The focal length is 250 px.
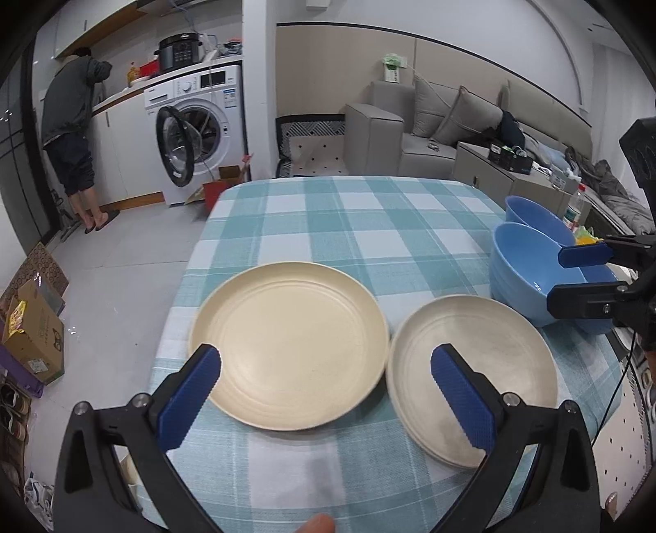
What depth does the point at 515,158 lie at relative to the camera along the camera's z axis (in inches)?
25.52

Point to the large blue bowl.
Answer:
(529, 282)

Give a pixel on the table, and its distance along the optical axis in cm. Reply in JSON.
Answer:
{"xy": [369, 221], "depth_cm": 43.9}

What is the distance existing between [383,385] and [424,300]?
131 millimetres

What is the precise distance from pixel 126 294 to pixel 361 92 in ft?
6.514

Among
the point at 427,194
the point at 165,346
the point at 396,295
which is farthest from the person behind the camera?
the point at 427,194

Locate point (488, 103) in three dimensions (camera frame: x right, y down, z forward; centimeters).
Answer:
(105.9, -111.1, 111.2)

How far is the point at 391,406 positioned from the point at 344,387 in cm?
4.9

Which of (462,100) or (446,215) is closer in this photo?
(446,215)

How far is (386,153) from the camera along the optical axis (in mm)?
1175

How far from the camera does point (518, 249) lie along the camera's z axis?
0.304 meters

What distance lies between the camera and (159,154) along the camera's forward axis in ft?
3.943

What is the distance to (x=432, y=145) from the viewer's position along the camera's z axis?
4.053 feet

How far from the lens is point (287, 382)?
0.220 metres

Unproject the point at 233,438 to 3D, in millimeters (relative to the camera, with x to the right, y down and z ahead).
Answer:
(-83, 147, 176)

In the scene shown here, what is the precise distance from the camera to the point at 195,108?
41.01 inches

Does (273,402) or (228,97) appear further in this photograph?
(228,97)

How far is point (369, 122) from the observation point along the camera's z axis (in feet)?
3.462

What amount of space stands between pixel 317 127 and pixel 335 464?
2.001 m
